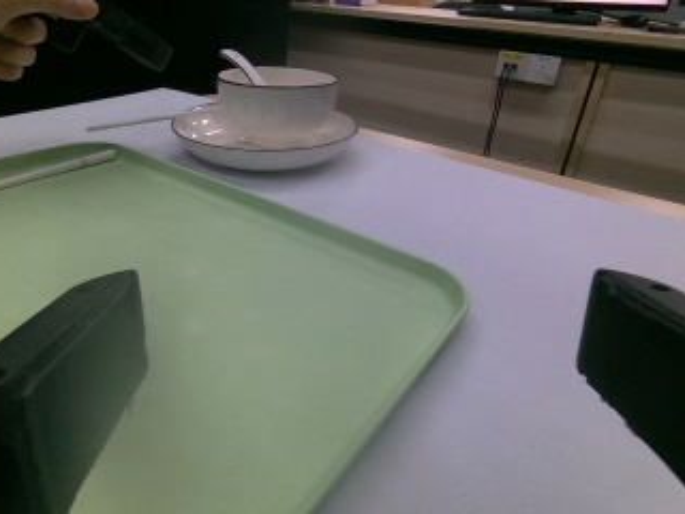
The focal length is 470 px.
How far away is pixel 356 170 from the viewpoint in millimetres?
436

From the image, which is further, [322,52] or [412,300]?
[322,52]

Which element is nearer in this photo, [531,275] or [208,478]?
[208,478]

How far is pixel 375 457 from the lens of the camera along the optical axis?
0.179 metres

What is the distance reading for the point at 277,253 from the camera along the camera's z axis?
29.3cm

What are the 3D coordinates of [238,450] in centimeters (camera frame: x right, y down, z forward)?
(-3.9, 7.3, 17.4)

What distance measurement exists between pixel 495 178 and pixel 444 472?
1.051ft

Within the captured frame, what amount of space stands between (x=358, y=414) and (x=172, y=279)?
5.31 inches

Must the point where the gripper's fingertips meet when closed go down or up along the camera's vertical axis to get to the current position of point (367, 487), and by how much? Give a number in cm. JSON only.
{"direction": "down", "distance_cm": 7.5}

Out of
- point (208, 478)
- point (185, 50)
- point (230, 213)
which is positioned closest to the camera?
point (208, 478)

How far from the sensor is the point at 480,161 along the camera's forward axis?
21.92 inches

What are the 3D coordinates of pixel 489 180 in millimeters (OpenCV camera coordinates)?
(134, -70, 433)

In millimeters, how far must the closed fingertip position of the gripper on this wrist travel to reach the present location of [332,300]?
145

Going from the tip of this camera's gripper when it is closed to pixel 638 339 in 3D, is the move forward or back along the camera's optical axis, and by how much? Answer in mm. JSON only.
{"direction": "back", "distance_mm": 30}

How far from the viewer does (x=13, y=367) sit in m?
0.054

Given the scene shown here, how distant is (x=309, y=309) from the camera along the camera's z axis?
9.79 inches

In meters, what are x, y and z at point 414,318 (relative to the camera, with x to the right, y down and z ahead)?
(0.038, 0.033, 0.250)

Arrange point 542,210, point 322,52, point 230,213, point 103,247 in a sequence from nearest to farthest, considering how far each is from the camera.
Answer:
point 103,247, point 230,213, point 542,210, point 322,52

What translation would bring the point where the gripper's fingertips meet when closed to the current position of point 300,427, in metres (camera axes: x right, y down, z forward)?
(-0.020, 0.060, 0.073)

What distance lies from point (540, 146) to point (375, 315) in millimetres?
1425

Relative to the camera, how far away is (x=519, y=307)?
26.9 cm

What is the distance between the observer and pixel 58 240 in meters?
0.290

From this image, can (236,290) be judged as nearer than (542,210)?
Yes

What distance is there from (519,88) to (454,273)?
4.423ft

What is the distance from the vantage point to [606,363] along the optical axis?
0.091 m

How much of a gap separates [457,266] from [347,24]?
1.596 meters

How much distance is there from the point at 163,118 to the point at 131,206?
25.9cm
